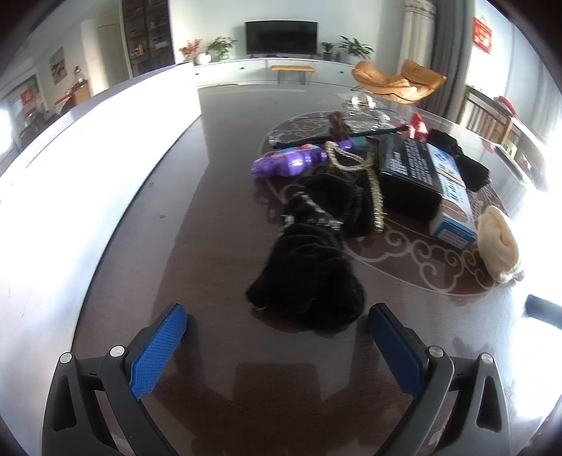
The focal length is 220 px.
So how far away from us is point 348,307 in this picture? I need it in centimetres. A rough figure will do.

9cm

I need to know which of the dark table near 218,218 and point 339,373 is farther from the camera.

The dark table near 218,218

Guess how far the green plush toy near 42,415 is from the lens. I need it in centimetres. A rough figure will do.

Green plush toy not found

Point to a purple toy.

285,162

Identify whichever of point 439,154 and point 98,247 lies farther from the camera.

Point 439,154

